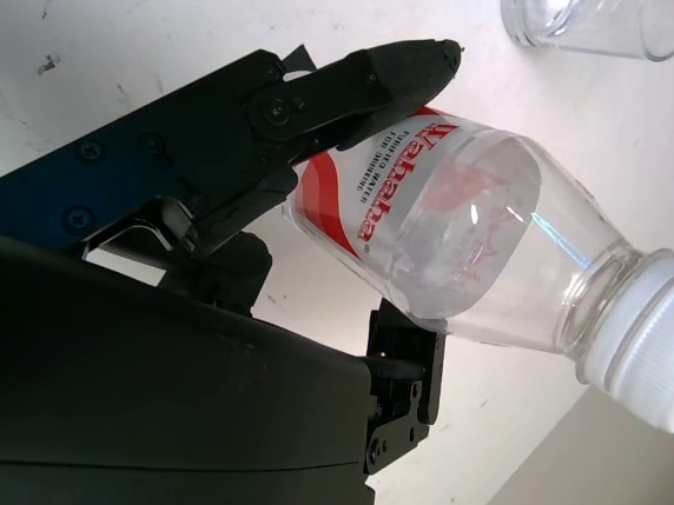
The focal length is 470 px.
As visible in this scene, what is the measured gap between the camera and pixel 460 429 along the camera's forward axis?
429 millimetres

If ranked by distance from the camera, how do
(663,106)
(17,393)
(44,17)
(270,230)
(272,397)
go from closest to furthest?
(17,393)
(272,397)
(44,17)
(270,230)
(663,106)

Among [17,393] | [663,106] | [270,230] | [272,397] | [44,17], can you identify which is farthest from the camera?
[663,106]

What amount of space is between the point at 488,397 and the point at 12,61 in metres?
0.429

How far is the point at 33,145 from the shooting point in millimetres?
183

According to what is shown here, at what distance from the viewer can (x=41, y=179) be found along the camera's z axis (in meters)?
0.065

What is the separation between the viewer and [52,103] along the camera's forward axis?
0.593 ft

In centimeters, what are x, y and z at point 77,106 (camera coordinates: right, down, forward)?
(-10.5, -5.9, 18.6)

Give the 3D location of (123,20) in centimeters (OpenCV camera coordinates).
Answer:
(-8.6, -9.3, 18.3)

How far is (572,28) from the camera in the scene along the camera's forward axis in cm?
26.4

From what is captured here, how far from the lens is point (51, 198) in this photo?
65 millimetres

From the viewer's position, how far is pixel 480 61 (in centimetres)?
28.1

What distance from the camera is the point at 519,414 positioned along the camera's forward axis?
0.480 metres

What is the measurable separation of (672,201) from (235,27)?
0.485 metres

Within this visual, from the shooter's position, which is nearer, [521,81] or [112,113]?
[112,113]

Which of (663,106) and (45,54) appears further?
(663,106)

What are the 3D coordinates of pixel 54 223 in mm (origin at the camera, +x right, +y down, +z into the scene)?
(-40, -4, 65)

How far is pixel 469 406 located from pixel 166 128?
415mm

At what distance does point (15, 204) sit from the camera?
6.3 centimetres

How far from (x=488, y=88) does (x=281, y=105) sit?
24.8 cm

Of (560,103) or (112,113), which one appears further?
(560,103)

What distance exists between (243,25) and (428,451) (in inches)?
14.56

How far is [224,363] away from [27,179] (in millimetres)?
38
